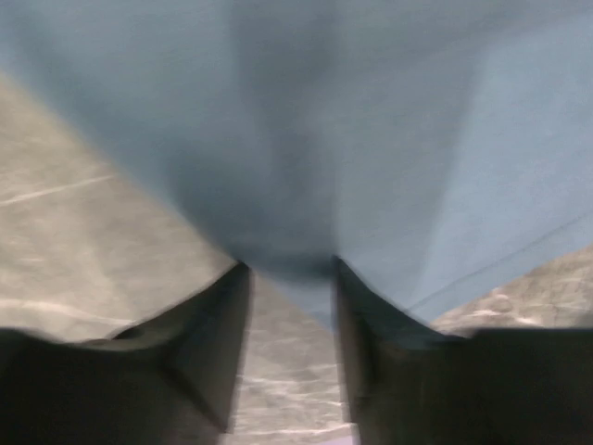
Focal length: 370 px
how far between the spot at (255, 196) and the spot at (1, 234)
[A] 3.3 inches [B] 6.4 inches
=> A
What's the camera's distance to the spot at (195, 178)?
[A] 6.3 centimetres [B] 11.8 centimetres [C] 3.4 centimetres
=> B
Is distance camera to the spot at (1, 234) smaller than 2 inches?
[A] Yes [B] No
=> B
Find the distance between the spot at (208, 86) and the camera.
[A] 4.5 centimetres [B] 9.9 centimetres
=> B
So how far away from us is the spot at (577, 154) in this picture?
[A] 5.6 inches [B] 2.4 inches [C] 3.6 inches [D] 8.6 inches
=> A
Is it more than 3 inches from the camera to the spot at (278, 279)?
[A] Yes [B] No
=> A
